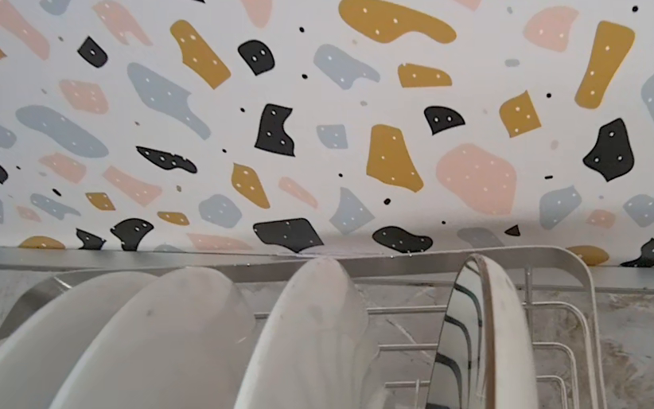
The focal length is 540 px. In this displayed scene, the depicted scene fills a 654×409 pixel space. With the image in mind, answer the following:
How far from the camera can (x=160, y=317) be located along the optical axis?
17.6cm

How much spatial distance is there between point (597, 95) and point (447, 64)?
93 millimetres

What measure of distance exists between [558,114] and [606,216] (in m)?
0.088

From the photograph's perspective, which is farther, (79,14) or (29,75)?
(29,75)

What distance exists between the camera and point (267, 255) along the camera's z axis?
50.5 cm

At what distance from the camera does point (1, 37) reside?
1.438 ft

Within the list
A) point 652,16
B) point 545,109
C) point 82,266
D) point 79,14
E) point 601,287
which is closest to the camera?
point 652,16

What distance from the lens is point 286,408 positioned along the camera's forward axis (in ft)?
0.413

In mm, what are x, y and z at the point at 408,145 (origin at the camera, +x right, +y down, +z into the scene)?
(59, -38, 382)

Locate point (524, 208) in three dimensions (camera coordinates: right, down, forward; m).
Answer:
(0.145, 0.001, 0.378)

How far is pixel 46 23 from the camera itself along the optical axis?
1.371 ft

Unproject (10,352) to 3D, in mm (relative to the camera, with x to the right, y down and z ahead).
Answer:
(-80, 38, 162)

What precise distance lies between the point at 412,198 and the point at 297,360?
28.6 cm

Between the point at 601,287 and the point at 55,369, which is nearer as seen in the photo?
the point at 55,369

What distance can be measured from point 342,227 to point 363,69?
0.140 meters

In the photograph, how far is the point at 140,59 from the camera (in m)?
0.412

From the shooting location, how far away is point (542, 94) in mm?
322

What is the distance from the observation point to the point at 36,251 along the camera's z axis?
594 mm

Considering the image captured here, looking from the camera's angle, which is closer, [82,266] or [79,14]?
[79,14]

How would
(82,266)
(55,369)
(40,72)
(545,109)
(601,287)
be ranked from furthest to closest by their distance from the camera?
(82,266) → (40,72) → (601,287) → (545,109) → (55,369)

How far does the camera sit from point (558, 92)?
1.040 feet

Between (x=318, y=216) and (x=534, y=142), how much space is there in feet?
0.616

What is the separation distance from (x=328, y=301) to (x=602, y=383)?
0.222 metres
